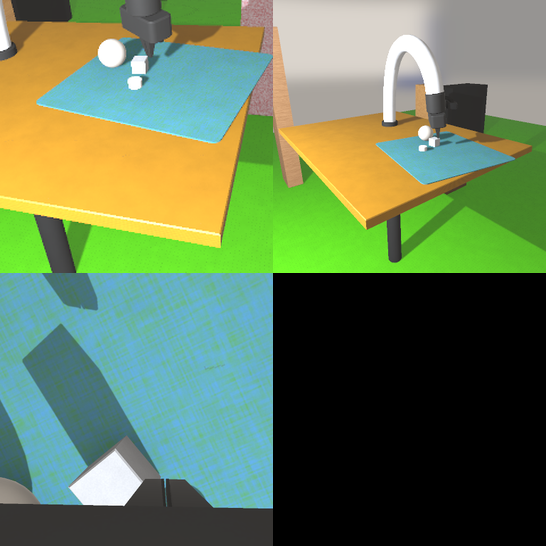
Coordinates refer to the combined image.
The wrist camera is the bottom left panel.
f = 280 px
Could you estimate how far the cube at <114, 476> is from the camera?
=> 135 mm.
how far between the spot at <261, 380> and the cube at <114, 476>
=> 94 mm.
Quick one: depth of the spot at <7, 360>?
=> 169 mm.
Report the point-to-point distance between the spot at <7, 360> and the spot at <6, 483>.
=> 71 mm.
i need the depth for the spot at <185, 419>
=> 158 mm.
